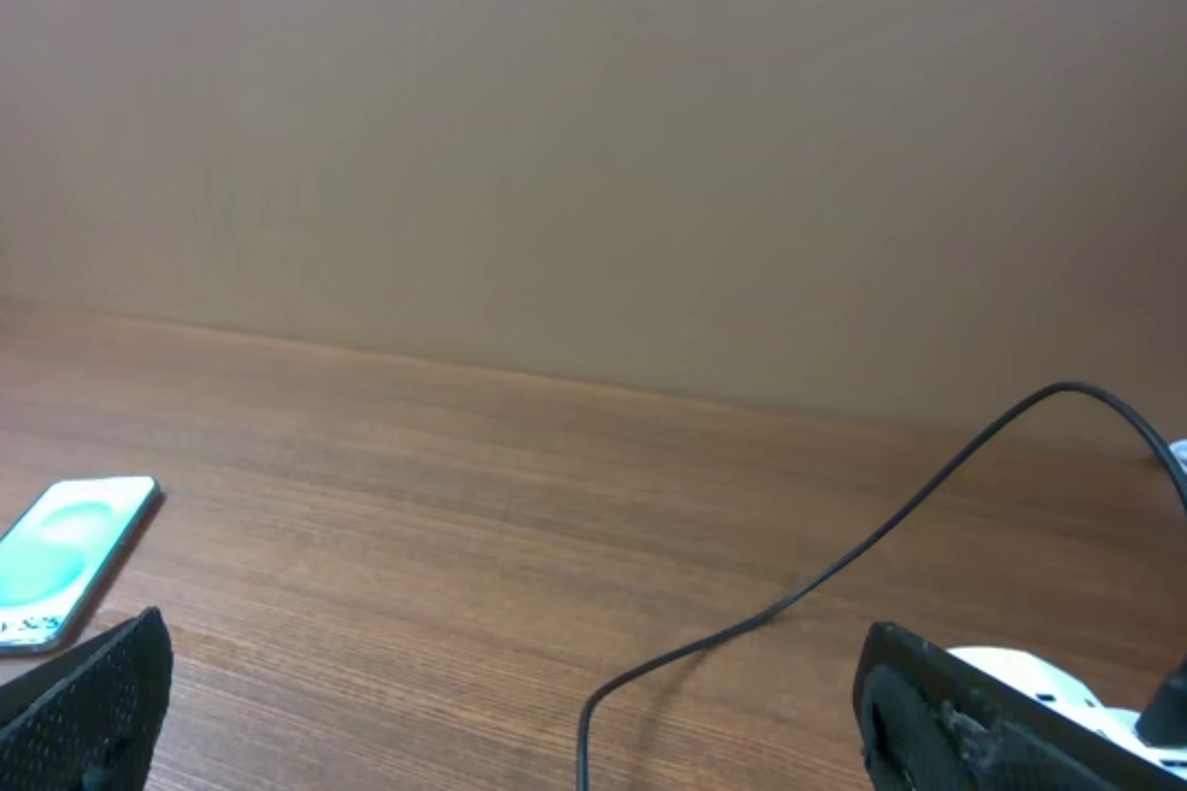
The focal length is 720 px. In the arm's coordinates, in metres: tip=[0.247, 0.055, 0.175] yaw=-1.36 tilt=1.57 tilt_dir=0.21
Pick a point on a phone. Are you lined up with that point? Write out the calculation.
Phone: pixel (9, 611)
Spot straight below the gripper: below the picture
Error right in the picture ≈ -0.245 m
Error up in the picture ≈ 0.199 m
Picture right, in the arm's axes = (cos(yaw), sin(yaw)) = (cos(-1.36), sin(-1.36)) = (0.209, -0.978)
Picture up, in the arm's axes = (-sin(yaw), cos(yaw)) = (0.978, 0.209)
Move = error right * picture right + error up * picture up = -0.245 * (0.209, -0.978) + 0.199 * (0.978, 0.209) = (0.143, 0.281) m
New position = tip + move = (0.247, 0.055) + (0.143, 0.281) = (0.390, 0.336) m
Distance to move = sqrt(0.143^2 + 0.281^2) = 0.315 m
Lined up (within 0.02 m)? 0.315 >= 0.02, so no
